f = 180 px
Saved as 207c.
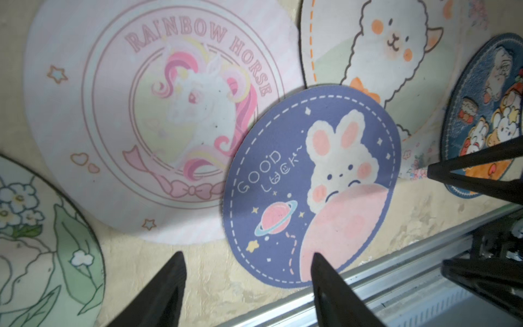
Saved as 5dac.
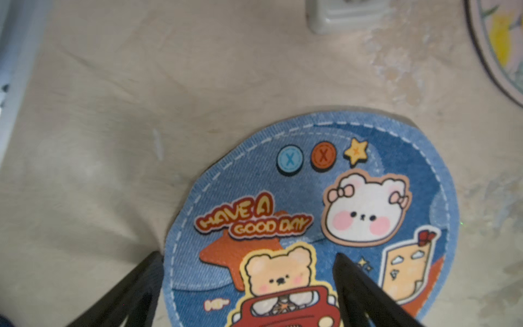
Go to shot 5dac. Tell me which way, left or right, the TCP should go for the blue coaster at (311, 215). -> Right.
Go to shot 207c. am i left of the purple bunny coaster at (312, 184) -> Yep.
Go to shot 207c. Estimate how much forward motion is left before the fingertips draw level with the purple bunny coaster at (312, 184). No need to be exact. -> Roughly 0.07 m.
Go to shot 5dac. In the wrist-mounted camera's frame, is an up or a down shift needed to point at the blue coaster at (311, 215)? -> Up.
